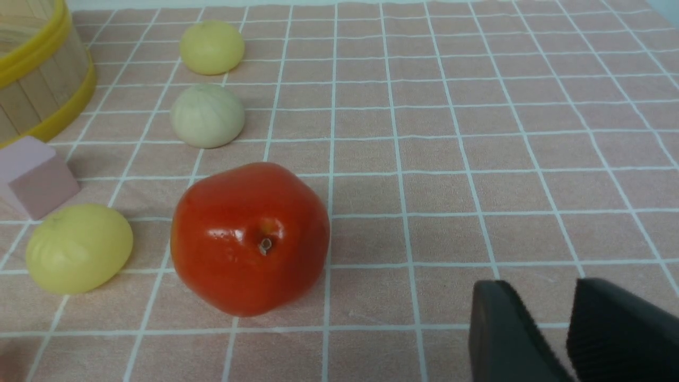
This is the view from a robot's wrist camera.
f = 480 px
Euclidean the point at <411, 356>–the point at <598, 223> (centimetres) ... 15.3
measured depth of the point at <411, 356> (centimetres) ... 24.1
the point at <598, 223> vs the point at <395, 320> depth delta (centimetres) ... 4.7
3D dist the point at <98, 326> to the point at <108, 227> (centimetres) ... 5.3
